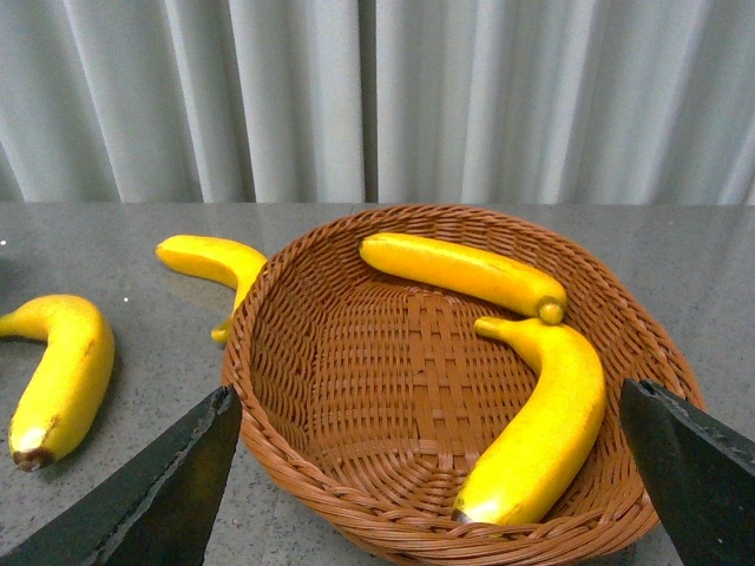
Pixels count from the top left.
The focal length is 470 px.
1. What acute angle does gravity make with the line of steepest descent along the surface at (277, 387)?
about 33 deg
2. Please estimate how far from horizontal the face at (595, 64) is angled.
about 90 deg
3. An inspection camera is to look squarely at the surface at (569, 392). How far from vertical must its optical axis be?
about 1 deg
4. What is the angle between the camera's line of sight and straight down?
about 60 deg
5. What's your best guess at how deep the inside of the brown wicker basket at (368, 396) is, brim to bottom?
about 6 cm
